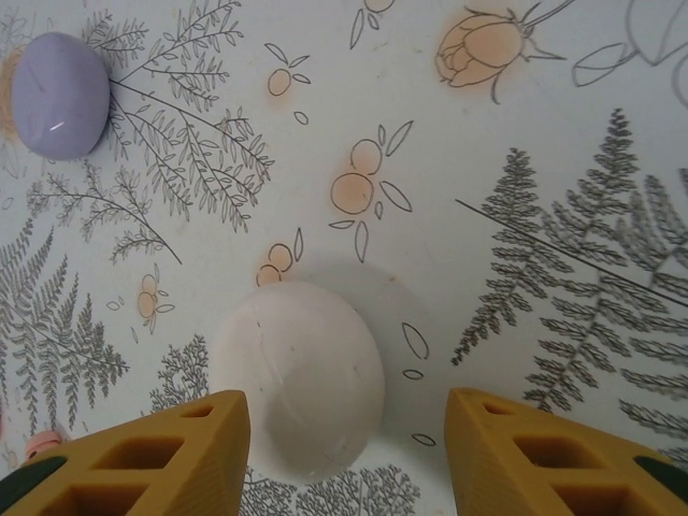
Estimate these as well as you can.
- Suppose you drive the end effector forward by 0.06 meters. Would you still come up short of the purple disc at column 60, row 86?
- yes
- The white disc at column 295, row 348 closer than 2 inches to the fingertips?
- yes
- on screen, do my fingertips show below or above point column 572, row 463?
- In the frame, the fingertips are above point column 572, row 463.
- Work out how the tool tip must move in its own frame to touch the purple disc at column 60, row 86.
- You'd move 0.106 meters left, 0.060 meters up and 0.098 meters forward.
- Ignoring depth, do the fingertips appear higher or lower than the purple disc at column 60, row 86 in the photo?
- The fingertips are lower in the photo.
